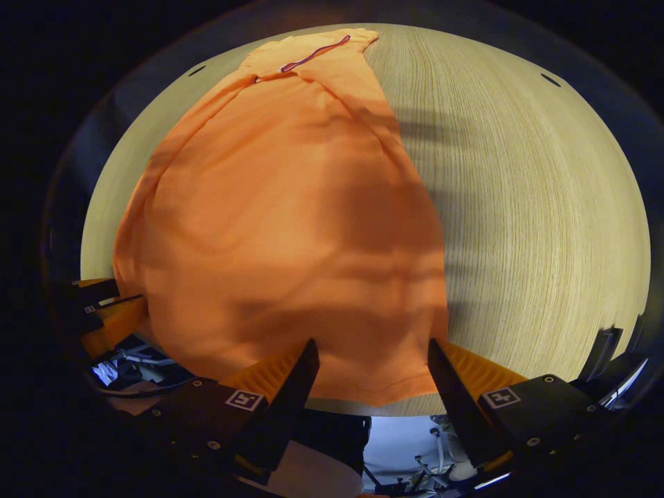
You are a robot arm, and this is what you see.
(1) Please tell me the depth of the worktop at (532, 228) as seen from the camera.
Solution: About 11.7 cm
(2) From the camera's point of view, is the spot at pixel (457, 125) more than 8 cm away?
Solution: Yes
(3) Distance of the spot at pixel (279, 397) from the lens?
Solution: About 7.8 cm
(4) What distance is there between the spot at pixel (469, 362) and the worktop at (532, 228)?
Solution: About 12.2 cm
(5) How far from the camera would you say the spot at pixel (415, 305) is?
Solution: About 12.5 cm
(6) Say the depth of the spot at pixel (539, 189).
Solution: About 11.9 cm
